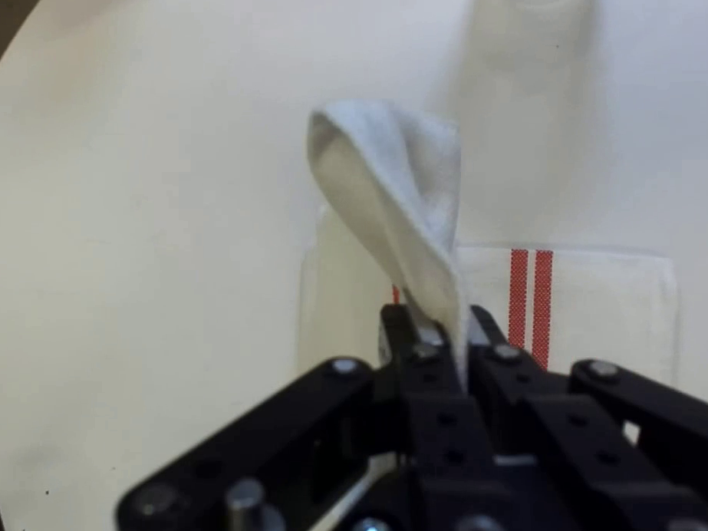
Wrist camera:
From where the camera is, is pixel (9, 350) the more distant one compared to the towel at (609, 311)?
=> yes
